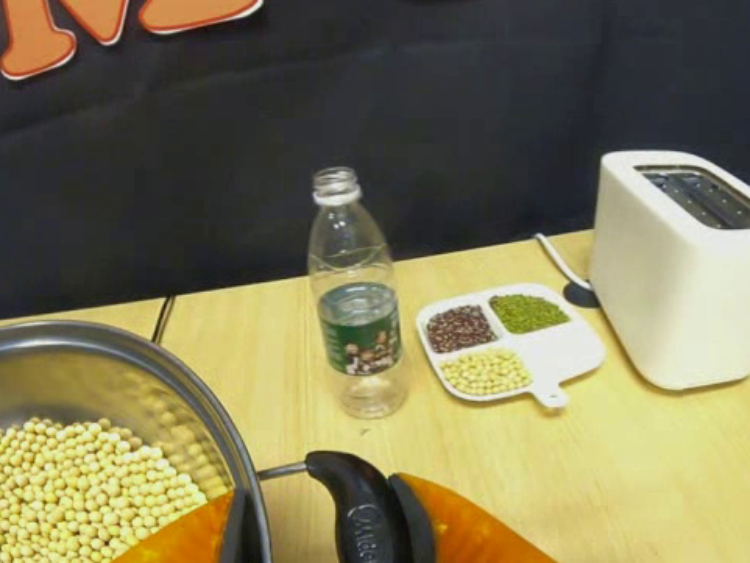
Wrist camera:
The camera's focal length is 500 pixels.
Q1. What gripper opening do I need for the small bottle?
1: 62 millimetres
2: 148 millimetres
3: 95 millimetres
A1. 1: 62 millimetres

Q2. The white toaster is how far from the camera?
1: 155 millimetres
2: 283 millimetres
3: 46 millimetres
4: 85 millimetres
A2. 2: 283 millimetres

Q3. How much distance lies between the small bottle at (353, 289) and the white toaster at (693, 237), point to point?
1: 62 millimetres
2: 261 millimetres
3: 127 millimetres
4: 30 millimetres
A3. 2: 261 millimetres

